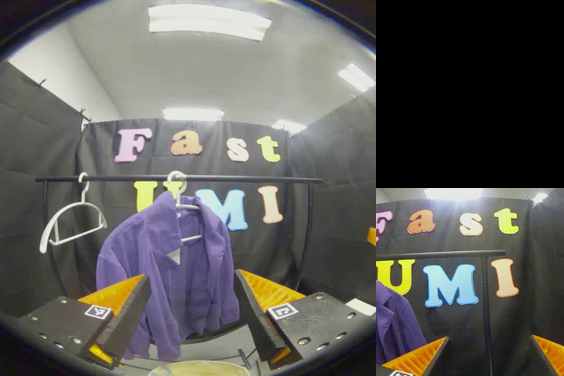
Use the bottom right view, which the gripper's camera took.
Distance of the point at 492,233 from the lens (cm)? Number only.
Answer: 112.3
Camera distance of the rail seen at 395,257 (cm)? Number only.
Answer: 38.1
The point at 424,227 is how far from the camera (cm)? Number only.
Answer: 110.3
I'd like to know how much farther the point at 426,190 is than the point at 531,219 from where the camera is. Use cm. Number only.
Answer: 144.1
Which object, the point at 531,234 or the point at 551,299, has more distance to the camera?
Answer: point at 531,234
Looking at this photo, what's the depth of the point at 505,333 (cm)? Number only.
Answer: 102.5
